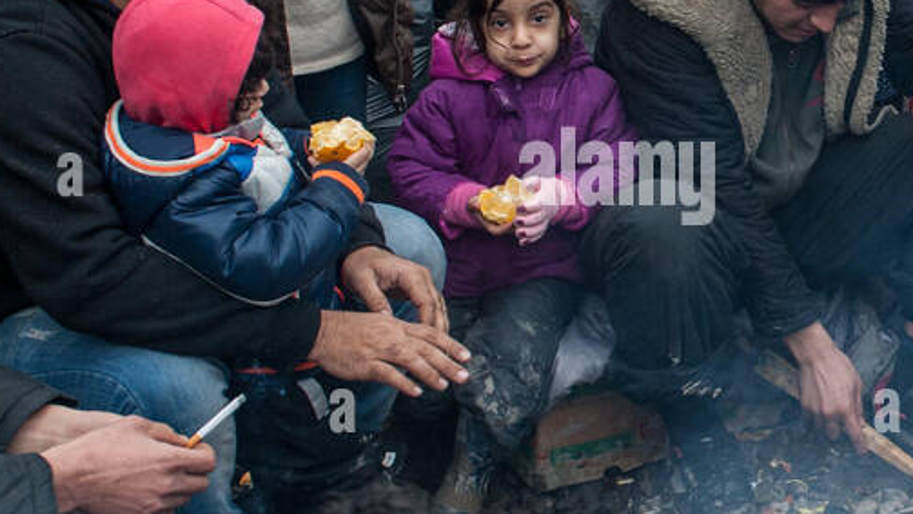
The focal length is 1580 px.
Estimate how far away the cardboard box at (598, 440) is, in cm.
423.0
